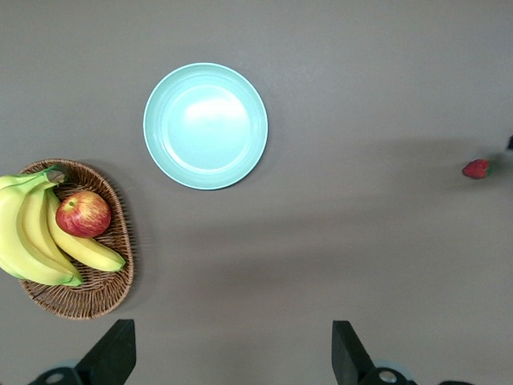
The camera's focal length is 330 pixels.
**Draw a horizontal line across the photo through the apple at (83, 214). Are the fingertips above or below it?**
Below

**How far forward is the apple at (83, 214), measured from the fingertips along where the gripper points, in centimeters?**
34.7 centimeters

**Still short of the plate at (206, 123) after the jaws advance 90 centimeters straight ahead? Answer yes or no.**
No

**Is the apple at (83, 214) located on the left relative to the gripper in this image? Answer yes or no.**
Yes

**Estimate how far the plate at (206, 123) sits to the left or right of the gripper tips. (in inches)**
2.8 inches to the left

